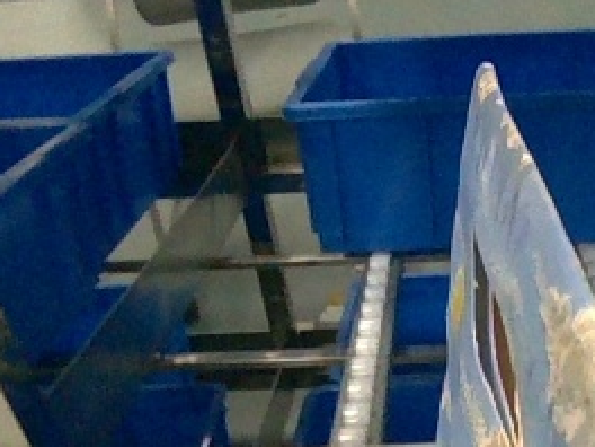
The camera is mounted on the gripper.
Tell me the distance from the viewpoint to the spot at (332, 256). 104.5 centimeters.
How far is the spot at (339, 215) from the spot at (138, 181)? 22.7 centimeters.
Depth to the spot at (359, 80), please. 125.9 centimeters.
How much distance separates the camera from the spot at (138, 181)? 105.8 centimeters.
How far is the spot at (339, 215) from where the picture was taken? 100.8 centimeters.
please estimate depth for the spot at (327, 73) 119.4 centimeters.
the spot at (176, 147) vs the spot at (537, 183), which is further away The spot at (176, 147).
